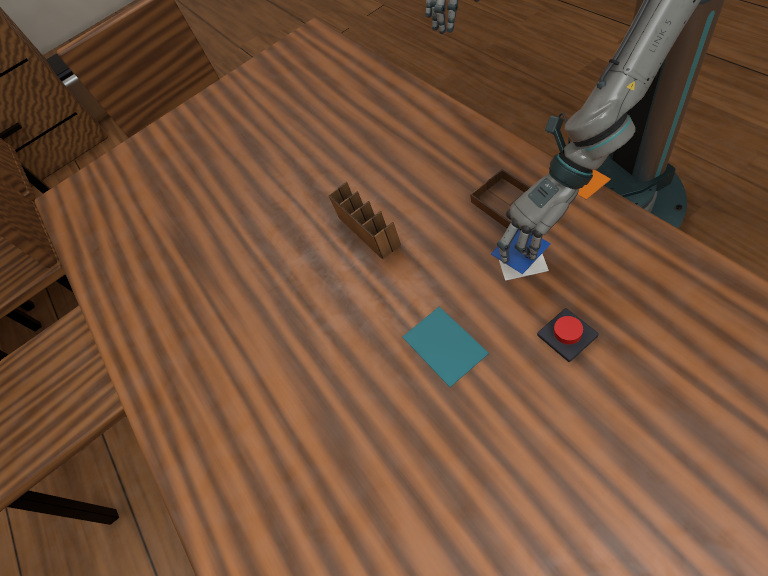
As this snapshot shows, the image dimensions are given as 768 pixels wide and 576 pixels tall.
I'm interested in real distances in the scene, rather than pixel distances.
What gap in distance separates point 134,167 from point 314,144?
0.527 metres

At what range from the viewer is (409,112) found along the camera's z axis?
3.978ft

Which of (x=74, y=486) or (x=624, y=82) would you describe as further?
(x=74, y=486)

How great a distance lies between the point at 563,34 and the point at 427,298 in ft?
6.831

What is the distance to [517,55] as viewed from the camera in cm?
238.4

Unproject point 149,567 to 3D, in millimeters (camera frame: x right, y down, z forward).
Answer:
(-722, 860, 1512)

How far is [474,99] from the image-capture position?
90.11 inches

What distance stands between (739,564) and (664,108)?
1.222 metres

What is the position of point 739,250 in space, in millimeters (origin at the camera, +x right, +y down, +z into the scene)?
(1169, -123, 1615)

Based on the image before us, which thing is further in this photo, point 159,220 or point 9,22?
point 9,22

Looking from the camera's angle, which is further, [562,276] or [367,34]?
[367,34]

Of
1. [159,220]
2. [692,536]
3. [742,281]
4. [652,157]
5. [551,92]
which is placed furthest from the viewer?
[551,92]

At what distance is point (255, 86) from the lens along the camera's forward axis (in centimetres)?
142.5

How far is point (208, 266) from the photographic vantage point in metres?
1.095

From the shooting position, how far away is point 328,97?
51.91 inches

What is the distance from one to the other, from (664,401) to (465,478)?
1.052 ft

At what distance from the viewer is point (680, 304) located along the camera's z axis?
810mm

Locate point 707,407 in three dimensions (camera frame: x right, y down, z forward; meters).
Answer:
(0.475, 0.175, 0.721)

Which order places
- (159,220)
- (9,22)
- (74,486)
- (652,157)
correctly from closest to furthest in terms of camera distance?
(159,220) < (652,157) < (74,486) < (9,22)

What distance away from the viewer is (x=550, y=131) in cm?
78.8

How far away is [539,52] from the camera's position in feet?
7.738

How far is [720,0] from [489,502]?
1270 mm

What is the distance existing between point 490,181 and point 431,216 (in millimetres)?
140
